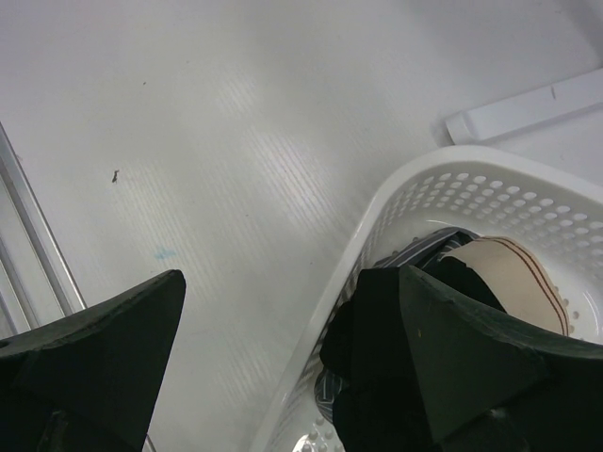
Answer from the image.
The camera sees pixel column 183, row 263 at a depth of 0.31 metres.
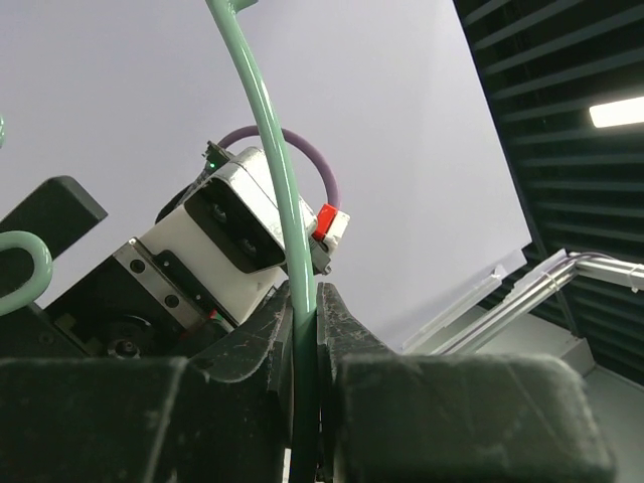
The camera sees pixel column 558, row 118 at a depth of 2.11 metres.
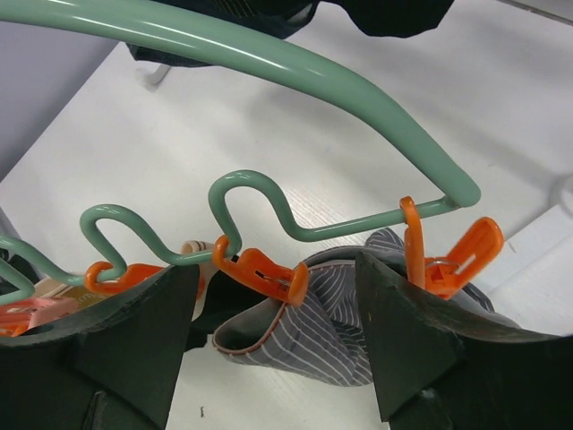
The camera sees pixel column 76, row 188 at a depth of 0.58 metres.
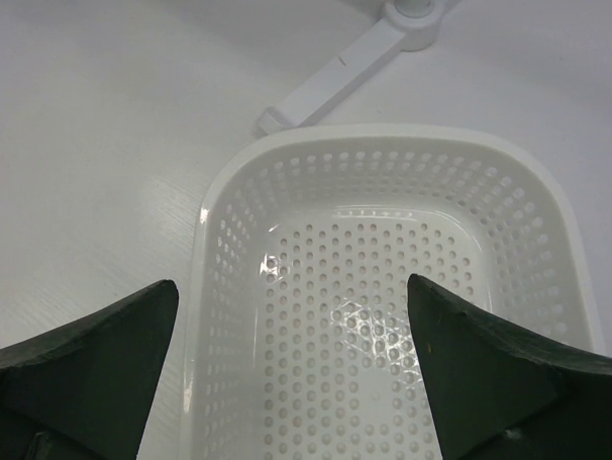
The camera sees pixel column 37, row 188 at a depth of 0.35 metres.
